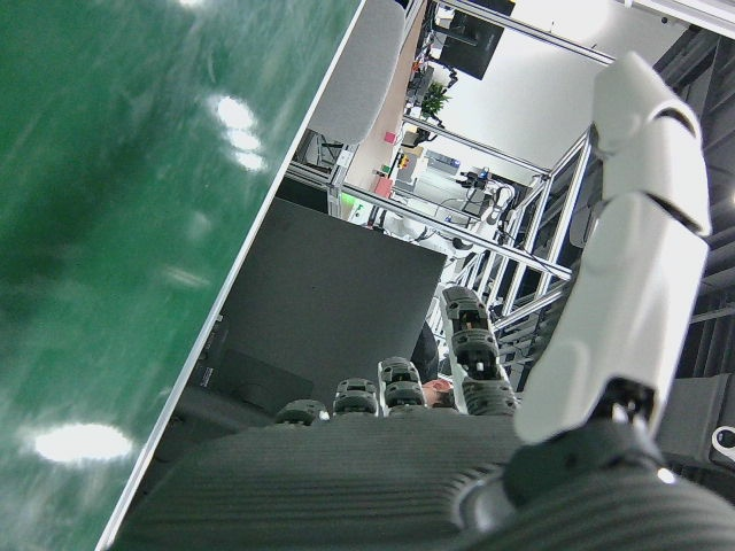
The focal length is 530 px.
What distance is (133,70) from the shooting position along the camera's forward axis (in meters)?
0.12

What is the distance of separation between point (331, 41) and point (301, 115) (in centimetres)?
4.5

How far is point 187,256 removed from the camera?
0.20 meters

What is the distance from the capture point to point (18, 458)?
0.473 feet

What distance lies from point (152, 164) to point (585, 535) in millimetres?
138

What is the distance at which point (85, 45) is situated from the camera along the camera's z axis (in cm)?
10.8

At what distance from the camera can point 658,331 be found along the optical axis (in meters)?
0.07

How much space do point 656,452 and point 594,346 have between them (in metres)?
0.02

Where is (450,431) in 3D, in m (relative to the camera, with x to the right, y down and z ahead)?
(0.015, 0.027, 0.095)

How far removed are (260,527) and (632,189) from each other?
0.245ft

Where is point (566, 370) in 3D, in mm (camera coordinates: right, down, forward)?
(29, 13, 77)

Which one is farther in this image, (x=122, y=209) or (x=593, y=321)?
(x=122, y=209)

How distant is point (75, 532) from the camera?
0.20 m

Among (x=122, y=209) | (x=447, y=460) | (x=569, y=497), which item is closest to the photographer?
(x=569, y=497)

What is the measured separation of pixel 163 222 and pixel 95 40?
7.0 cm

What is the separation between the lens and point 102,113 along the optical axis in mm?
121

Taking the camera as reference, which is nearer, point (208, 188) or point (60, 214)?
point (60, 214)

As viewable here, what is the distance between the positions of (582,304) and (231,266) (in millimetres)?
214

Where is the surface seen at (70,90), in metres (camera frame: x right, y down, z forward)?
(-0.061, -0.039, 0.109)

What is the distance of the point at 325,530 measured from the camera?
7.4cm

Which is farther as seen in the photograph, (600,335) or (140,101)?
(140,101)

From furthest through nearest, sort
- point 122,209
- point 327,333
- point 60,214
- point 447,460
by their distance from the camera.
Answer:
point 327,333 → point 122,209 → point 60,214 → point 447,460

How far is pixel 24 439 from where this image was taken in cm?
14.4
